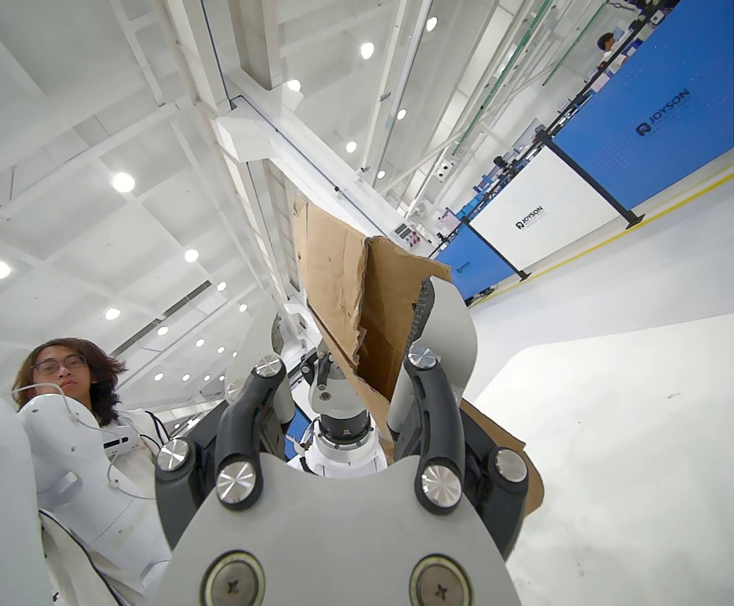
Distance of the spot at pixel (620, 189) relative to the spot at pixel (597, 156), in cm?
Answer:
35.3
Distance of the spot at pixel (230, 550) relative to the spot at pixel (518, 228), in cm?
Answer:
358.1
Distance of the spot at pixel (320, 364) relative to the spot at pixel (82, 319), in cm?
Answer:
417.3
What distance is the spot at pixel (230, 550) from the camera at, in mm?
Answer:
48
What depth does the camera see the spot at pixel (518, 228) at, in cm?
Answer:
299.7
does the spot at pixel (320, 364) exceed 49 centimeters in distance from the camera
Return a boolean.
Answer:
False
